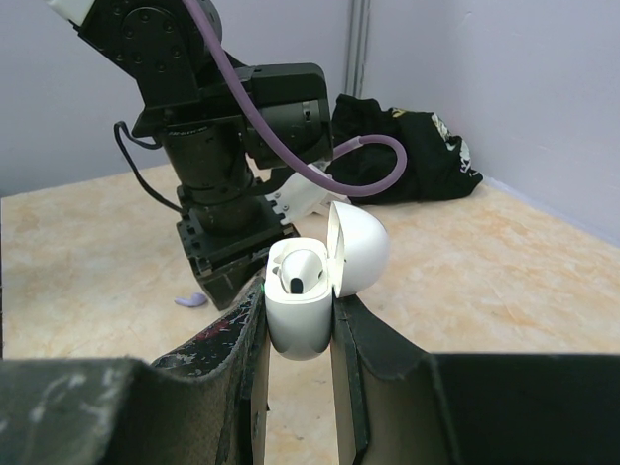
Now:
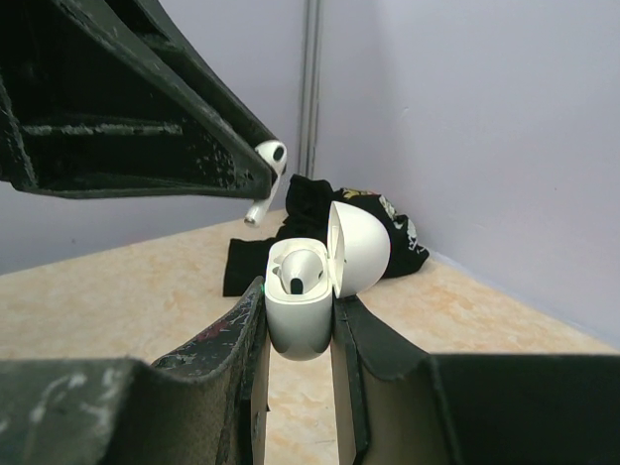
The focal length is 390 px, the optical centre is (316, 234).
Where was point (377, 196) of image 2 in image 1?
[429, 114]
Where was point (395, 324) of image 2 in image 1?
[441, 245]
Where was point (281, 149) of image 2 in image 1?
moved
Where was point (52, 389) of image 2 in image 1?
on the gripper
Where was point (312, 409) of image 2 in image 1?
hidden
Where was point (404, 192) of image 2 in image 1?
[459, 112]
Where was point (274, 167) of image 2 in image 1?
moved
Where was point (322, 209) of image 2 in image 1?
[369, 129]
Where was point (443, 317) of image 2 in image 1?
[494, 241]
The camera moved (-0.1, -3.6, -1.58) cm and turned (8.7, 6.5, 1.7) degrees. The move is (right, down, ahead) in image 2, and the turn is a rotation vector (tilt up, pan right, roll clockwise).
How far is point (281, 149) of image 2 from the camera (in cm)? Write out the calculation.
Same point in image 1: it moved, so can't triangulate
Depth ≈ 14.7 cm
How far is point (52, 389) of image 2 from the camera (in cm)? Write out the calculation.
Same point in image 1: it moves with the camera, so can't triangulate
Depth ≈ 3.1 cm
